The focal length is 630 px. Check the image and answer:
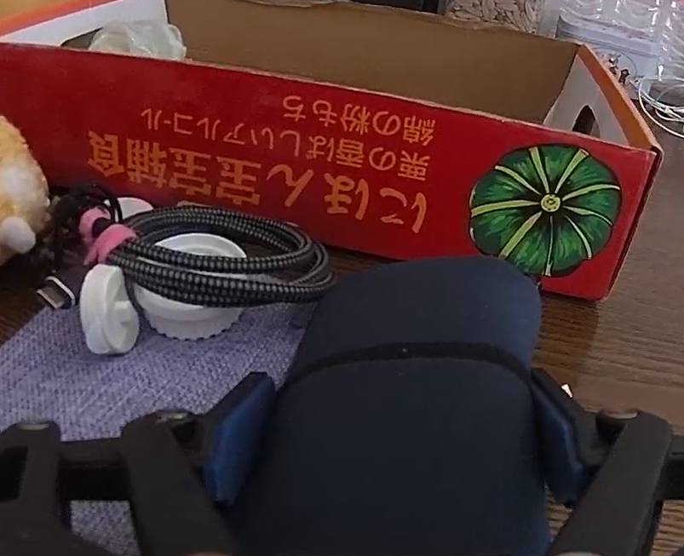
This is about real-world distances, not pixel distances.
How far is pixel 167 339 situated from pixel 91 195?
0.064 metres

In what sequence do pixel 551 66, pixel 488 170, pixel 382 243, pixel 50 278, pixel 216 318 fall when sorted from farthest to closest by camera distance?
pixel 551 66, pixel 382 243, pixel 488 170, pixel 216 318, pixel 50 278

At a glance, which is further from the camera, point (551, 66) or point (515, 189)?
point (551, 66)

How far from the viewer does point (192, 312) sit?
0.201m

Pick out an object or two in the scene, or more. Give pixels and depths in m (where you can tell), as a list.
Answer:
- navy blue pouch (422, 327): 0.137 m
- open red cardboard box (311, 148): 0.242 m
- coiled braided cable (217, 255)
- purple cloth mat (55, 386): 0.178 m

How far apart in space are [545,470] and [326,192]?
0.166 meters

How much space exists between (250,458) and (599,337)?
6.93 inches

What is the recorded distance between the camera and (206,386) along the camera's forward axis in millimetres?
177

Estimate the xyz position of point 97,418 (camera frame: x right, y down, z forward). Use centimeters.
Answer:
(-6.5, 3.8, 15.7)

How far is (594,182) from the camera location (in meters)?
0.224

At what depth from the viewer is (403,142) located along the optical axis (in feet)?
0.764

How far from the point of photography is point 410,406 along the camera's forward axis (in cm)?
11.7

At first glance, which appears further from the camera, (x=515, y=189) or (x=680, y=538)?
(x=515, y=189)

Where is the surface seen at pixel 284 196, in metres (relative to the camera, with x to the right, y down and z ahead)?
(-0.023, -0.033, 0.257)

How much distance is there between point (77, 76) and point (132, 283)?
107 millimetres

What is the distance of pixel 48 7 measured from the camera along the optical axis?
12.62 inches

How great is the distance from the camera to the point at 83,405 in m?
0.164

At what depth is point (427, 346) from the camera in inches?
5.16
